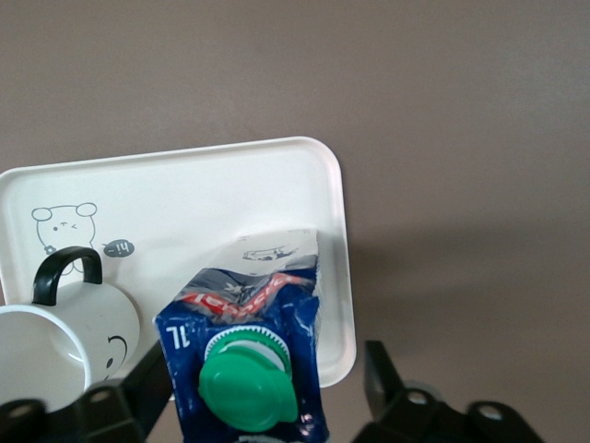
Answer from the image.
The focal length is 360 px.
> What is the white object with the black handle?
A mug
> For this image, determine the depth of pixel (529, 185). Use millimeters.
303 millimeters
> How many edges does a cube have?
A cube has twelve edges.
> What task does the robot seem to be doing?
It seems to be moving in to grasp a drink carton, or letting go of it, near a tray and a mug.
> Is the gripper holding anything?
Not clearly; its jaws look open around the blue carton
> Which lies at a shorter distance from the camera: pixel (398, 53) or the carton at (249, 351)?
the carton at (249, 351)
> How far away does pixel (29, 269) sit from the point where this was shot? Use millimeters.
320 millimeters
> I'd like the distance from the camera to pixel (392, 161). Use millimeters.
304 millimeters
